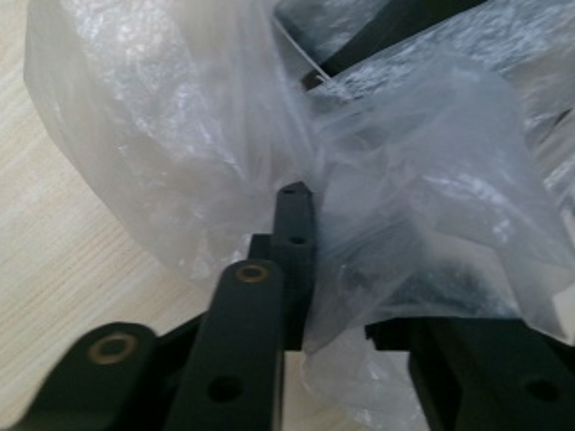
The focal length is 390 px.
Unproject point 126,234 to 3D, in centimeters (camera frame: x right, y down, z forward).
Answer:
(-5.5, 0.6, 13.5)

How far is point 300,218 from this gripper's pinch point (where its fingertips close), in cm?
2.0

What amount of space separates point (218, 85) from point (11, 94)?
74mm

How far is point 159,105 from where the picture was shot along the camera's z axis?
125mm

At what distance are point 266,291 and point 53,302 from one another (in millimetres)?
102

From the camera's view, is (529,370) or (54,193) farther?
(54,193)

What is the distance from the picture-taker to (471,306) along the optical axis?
6.8 cm

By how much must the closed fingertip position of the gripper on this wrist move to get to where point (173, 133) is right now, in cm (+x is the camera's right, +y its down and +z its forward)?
(-5.1, -2.8, 1.4)

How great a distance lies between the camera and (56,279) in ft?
0.449

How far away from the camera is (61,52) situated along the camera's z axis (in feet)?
0.402

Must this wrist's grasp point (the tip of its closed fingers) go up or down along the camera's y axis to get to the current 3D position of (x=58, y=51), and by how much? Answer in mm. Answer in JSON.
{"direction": "up", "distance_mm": 53}

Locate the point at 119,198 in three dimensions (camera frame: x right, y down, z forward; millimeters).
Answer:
(-53, -5, 126)

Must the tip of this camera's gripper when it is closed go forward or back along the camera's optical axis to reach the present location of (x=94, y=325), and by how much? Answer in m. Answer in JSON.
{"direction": "forward", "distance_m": 0.026}

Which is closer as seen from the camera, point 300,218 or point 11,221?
point 300,218

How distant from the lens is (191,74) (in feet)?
0.412

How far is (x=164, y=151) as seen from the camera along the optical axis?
125mm

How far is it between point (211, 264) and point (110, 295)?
3.9cm

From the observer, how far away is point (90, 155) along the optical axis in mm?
124

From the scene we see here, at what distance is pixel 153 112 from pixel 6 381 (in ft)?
0.344

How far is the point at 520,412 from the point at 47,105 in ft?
0.495

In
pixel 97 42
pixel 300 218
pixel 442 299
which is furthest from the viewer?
pixel 97 42

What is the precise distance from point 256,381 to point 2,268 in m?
0.126

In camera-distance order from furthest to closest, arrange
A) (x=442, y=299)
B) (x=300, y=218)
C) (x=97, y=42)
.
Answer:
(x=97, y=42)
(x=300, y=218)
(x=442, y=299)

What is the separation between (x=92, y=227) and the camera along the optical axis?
5.41 inches

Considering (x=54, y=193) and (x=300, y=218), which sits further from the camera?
(x=54, y=193)

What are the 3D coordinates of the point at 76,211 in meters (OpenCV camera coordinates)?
(-0.073, -0.002, 0.137)

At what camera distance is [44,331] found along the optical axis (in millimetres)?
137
